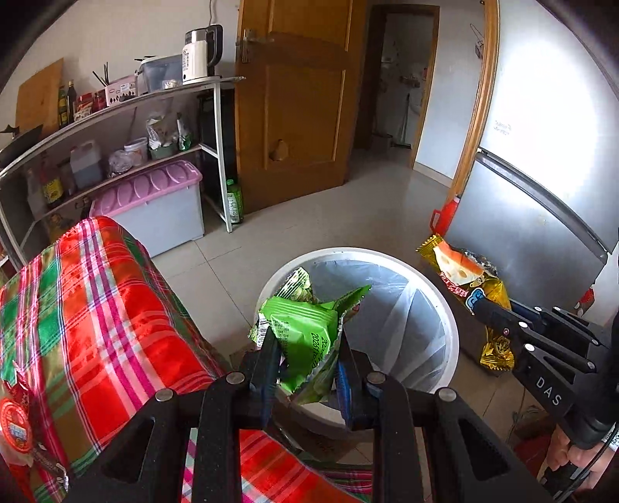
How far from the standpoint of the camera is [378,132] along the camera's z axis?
2.58 m

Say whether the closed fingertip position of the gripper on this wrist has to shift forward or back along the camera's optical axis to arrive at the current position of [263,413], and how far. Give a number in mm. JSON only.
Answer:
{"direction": "back", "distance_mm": 67}

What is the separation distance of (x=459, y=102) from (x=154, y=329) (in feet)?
8.34

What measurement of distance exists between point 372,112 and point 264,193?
2.10 m

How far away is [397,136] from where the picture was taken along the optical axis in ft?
9.51

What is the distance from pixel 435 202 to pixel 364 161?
2.668ft

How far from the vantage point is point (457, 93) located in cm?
138.3

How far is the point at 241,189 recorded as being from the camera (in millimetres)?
1115

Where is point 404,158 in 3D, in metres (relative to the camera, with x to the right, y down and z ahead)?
(1.150, -1.321, 2.418)

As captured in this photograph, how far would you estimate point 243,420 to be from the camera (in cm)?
6.1

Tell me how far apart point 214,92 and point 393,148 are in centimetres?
273.1

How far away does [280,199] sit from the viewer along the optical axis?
1314mm

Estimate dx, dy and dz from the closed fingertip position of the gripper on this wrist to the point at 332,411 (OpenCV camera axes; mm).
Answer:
(23, 85, 47)

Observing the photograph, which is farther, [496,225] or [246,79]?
[246,79]

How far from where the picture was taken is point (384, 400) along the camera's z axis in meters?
0.06

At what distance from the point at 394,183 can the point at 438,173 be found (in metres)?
0.68

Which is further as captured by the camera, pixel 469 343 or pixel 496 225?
pixel 469 343

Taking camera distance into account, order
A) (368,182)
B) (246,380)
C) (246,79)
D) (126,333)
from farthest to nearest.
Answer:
(368,182), (246,79), (126,333), (246,380)

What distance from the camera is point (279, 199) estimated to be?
1.31 m

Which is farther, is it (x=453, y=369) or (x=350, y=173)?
(x=350, y=173)

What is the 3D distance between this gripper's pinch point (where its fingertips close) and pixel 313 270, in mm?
200

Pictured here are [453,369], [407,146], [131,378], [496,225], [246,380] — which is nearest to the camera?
[246,380]

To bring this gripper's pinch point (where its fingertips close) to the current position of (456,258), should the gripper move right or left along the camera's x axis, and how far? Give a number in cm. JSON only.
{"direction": "right", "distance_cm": 10.6}

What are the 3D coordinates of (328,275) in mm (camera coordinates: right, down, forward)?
(31, 7, 343)

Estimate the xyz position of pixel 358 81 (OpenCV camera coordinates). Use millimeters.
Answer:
(314, -1139, 1070)

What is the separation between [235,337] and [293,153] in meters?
0.97

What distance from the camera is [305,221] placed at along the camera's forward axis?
1228mm
